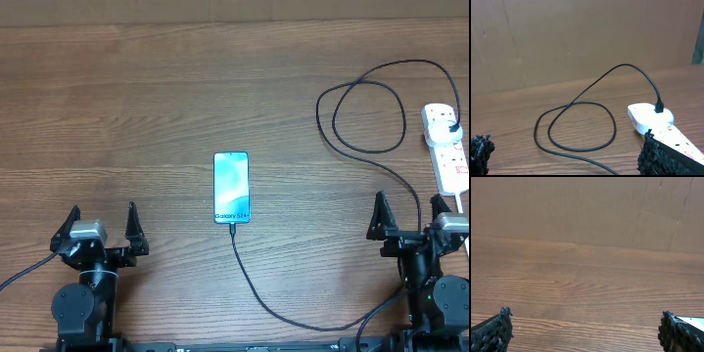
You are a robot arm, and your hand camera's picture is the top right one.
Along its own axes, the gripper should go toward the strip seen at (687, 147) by 8 inches to the right and 5 inches down.
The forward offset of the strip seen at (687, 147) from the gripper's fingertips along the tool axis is 5 inches.
